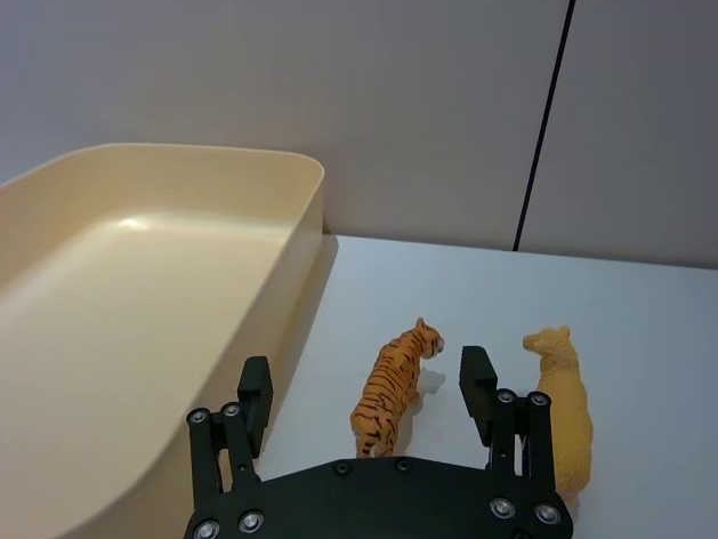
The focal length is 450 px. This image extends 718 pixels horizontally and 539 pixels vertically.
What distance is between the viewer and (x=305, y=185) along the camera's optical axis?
0.42 m

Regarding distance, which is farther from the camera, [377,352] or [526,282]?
[526,282]

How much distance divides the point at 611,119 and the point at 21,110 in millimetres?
551

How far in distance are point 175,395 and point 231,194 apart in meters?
0.21

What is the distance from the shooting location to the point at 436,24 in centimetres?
35.2

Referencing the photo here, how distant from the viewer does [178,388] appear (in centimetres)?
29.9

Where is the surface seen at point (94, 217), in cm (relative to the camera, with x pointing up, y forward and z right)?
(5.1, 44.0, -26.2)

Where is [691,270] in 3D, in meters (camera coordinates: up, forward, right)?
(-0.001, 0.430, 0.322)

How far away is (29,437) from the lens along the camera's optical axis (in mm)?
272

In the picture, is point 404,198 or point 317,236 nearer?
point 317,236

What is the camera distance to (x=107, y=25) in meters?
0.38

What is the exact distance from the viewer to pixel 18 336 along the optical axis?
337mm

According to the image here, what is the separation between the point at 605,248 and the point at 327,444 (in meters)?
0.33

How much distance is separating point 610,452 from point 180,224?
1.367 feet

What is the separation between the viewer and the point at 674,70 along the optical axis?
347 mm

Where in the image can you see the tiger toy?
[390,394]

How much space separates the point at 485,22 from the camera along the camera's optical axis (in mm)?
346

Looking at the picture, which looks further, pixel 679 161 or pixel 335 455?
pixel 679 161
